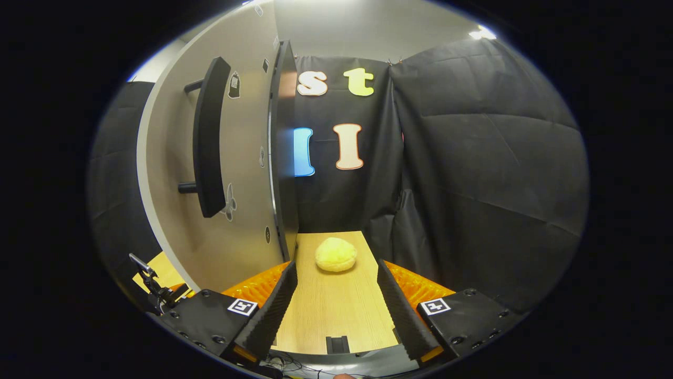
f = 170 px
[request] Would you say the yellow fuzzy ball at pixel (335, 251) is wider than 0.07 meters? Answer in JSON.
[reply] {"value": true}
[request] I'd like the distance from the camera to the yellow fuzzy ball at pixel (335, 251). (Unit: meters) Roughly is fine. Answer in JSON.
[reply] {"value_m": 0.55}
